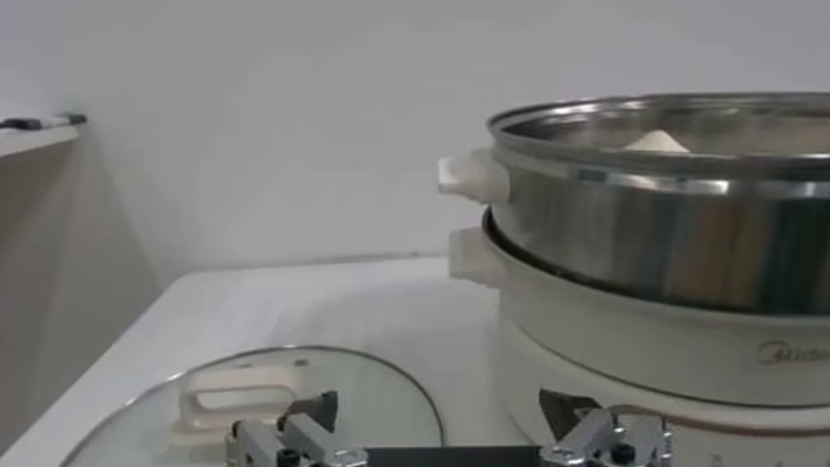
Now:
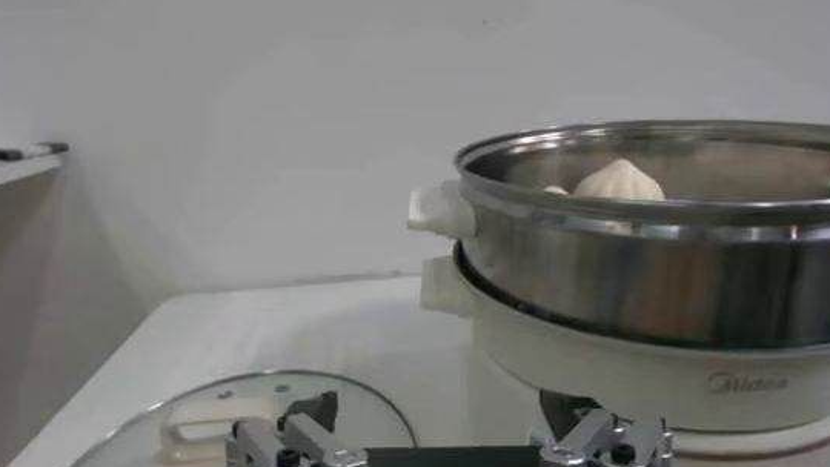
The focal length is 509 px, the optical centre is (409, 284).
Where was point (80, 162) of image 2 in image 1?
[98, 133]
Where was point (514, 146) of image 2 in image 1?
[548, 117]
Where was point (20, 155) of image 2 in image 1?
[39, 125]
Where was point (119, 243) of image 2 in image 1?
[136, 218]
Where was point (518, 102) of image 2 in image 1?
[545, 78]
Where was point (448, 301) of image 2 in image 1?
[477, 271]
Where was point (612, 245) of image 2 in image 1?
[656, 202]
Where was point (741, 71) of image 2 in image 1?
[779, 47]
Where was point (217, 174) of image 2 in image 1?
[236, 148]
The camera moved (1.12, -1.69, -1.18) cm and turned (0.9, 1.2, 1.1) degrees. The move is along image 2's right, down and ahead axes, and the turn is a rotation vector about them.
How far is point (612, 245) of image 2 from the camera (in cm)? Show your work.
In image 1: (656, 202)
Lens distortion: small
Corrected for the turn = (656, 202) rotated by (-0.9, -1.2, -1.1) degrees = (641, 206)
Disparity in y = 206 − 245 = -39 px
Pixels from centre = 206 − 284 = -78 px
Depth = (focal length × move down − pixels from centre × move ahead) ÷ disparity = (509 × (-1.69) − (-78) × (-1.18)) ÷ (-39) = (-860.21 − 92.04) ÷ (-39) = -952.25 ÷ (-39) = 24.4 cm
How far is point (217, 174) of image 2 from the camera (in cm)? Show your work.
In image 1: (236, 148)
Lens distortion: small
Corrected for the turn = (236, 148) rotated by (-0.9, -1.2, -1.1) degrees = (222, 159)
Disparity in y = 159 − 174 = -15 px
Pixels from centre = 159 − 284 = -125 px
Depth = (focal length × move down − pixels from centre × move ahead) ÷ disparity = (509 × (-1.69) − (-125) × (-1.18)) ÷ (-15) = (-860.21 − 147.5) ÷ (-15) = -1007.71 ÷ (-15) = 67.2 cm
